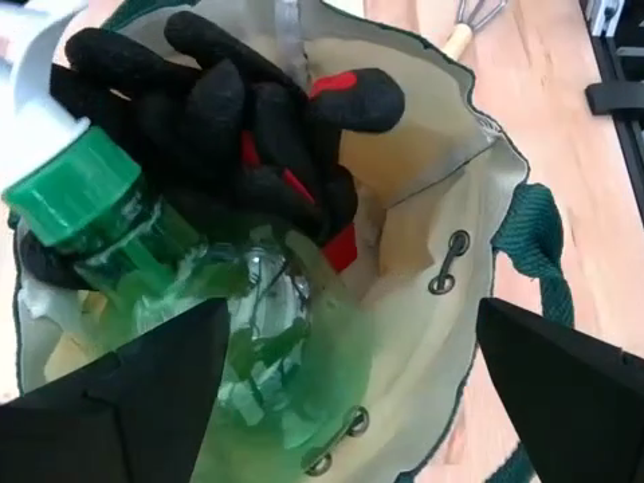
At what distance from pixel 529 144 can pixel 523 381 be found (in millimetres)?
286

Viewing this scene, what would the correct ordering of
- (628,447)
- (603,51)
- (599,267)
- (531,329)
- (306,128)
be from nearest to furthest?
(628,447) → (531,329) → (306,128) → (599,267) → (603,51)

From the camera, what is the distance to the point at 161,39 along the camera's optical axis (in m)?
0.165

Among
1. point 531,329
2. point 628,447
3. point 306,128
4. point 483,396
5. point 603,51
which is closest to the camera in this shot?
point 628,447

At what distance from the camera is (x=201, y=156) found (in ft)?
0.498

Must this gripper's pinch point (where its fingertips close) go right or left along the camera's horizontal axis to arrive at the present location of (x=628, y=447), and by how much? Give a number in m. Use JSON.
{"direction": "right", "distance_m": 0.035}

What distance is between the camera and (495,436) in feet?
0.831

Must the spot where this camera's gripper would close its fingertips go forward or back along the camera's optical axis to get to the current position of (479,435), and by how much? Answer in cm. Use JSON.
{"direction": "forward", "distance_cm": 14.3}

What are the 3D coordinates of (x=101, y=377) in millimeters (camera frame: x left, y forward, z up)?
(34, 66, -21)

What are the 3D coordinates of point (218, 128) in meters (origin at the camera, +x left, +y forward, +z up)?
(0.036, 0.148, 0.039)

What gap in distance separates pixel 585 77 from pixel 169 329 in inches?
15.65

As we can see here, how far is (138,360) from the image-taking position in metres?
0.072

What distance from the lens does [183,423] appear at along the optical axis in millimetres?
79

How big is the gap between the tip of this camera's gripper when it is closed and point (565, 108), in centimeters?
32.3

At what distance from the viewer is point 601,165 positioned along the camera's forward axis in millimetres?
328

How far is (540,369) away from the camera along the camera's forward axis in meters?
0.081

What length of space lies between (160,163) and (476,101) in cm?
26.8

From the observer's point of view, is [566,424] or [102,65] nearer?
[566,424]

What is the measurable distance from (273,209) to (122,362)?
0.093 metres

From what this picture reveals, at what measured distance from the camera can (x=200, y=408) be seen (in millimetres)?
87

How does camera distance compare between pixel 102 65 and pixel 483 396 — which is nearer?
pixel 102 65

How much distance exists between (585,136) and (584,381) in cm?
32.8

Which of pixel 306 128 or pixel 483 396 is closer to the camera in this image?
pixel 306 128

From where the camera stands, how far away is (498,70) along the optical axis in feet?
1.145

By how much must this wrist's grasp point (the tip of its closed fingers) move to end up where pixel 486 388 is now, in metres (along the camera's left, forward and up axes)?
(-0.090, 0.153, -0.069)

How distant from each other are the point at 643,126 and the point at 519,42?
124 millimetres

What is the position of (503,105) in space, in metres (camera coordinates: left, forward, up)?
(-0.141, 0.338, 0.106)
